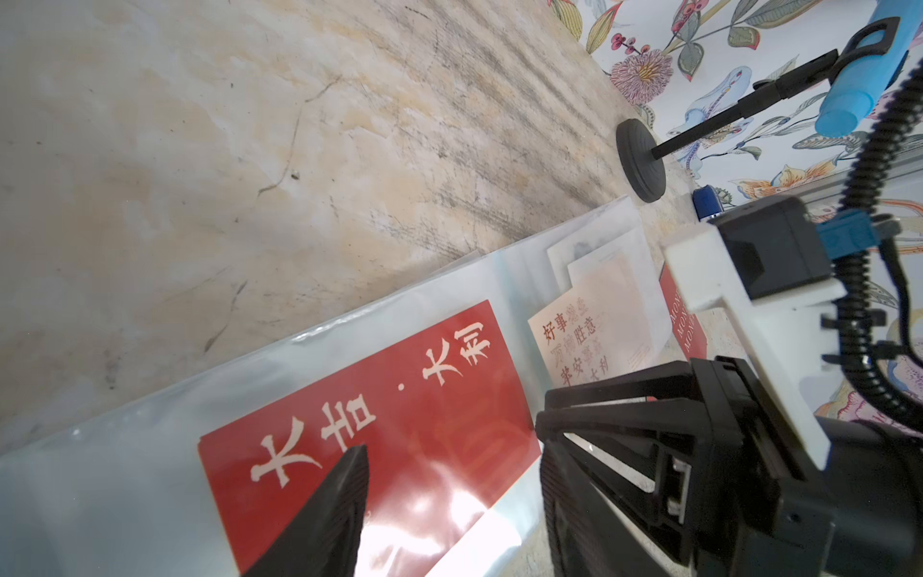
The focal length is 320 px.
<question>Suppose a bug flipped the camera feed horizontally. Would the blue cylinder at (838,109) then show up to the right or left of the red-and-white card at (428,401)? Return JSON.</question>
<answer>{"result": "left"}</answer>
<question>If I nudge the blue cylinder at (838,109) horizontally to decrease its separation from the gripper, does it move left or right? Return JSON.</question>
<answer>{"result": "left"}</answer>
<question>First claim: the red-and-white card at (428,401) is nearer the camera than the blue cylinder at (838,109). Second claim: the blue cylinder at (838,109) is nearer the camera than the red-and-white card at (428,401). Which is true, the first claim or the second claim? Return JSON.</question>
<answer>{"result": "the first claim"}</answer>
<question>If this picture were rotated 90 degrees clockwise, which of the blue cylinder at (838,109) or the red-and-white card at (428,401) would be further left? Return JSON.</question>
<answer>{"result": "the red-and-white card"}</answer>
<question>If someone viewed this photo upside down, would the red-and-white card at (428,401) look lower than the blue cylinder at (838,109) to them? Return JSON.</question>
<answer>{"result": "no"}</answer>
